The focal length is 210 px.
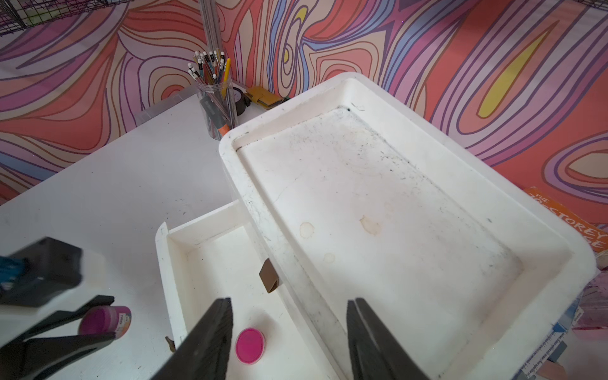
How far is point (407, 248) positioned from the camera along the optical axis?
0.609 ft

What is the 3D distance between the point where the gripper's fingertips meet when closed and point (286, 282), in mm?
73

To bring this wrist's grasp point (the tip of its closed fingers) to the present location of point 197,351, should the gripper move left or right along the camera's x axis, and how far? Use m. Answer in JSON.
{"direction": "left", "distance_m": 0.030}

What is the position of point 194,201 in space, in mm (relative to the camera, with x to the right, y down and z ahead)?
(-222, 24, 476)

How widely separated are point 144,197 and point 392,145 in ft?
1.65

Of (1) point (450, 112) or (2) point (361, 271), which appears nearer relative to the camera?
(2) point (361, 271)

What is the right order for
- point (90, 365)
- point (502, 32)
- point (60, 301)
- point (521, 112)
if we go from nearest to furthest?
point (60, 301)
point (90, 365)
point (502, 32)
point (521, 112)

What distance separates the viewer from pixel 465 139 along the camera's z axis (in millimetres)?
466

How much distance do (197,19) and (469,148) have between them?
798 mm

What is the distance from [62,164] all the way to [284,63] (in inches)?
24.63

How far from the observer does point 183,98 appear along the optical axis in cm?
67.6

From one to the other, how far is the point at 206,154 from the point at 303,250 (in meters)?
0.46

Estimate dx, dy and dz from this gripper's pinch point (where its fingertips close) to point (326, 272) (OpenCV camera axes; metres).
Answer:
(0.025, 0.011, 0.077)

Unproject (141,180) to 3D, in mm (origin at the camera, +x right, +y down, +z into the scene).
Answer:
(-355, -19, 498)

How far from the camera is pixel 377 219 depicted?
0.20 metres

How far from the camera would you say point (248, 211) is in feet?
0.63

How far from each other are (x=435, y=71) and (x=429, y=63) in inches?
0.74

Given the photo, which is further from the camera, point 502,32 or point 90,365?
point 502,32

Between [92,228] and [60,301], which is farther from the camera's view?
[92,228]

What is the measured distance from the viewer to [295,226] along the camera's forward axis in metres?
0.19

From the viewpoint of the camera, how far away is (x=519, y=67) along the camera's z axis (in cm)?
35.9

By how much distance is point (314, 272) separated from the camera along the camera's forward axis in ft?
0.56

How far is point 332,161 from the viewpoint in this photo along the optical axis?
236mm

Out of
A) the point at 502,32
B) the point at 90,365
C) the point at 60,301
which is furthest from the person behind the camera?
the point at 502,32

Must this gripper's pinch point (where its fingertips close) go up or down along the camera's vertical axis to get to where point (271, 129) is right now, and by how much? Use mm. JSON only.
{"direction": "up", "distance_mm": 116}

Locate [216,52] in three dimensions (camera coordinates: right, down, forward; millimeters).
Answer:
(-176, -293, 487)

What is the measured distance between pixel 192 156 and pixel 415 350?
1.837ft
